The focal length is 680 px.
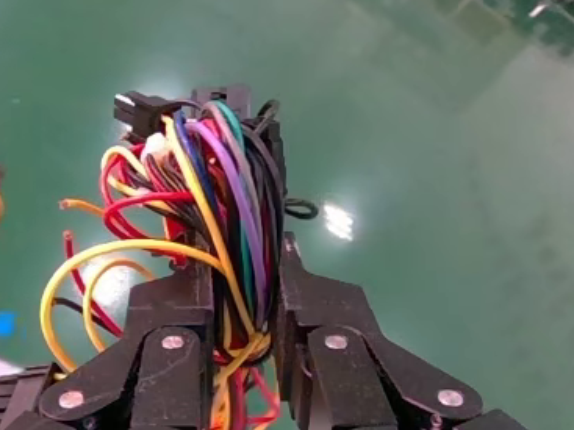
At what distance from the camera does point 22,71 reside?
1936 millimetres

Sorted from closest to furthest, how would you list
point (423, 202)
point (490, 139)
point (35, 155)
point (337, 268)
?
point (35, 155) → point (337, 268) → point (423, 202) → point (490, 139)

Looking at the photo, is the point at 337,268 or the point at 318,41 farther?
the point at 318,41

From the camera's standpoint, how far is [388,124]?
3.329 m

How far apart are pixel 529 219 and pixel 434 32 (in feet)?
5.707

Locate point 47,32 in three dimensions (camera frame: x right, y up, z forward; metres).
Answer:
(-0.770, 0.589, 2.138)

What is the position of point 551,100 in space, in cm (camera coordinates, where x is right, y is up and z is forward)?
(184.8, 80.2, 517.2)

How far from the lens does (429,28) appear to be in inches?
186.30

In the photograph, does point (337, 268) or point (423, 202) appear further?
point (423, 202)

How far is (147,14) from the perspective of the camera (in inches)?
102.70

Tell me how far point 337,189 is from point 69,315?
138.1cm

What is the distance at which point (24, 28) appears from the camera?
207.5 centimetres

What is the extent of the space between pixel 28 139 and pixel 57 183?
0.157 meters

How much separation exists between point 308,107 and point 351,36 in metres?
1.031

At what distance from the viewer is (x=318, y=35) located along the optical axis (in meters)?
3.513

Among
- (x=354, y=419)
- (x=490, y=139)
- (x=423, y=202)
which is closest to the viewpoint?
(x=354, y=419)

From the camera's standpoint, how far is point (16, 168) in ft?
5.518

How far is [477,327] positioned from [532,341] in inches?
12.39

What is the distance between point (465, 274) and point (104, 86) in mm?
1570

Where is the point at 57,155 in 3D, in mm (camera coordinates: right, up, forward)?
(-627, 163, 1805)

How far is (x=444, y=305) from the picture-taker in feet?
8.326

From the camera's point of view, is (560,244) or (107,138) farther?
(560,244)

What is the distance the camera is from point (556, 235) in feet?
11.858
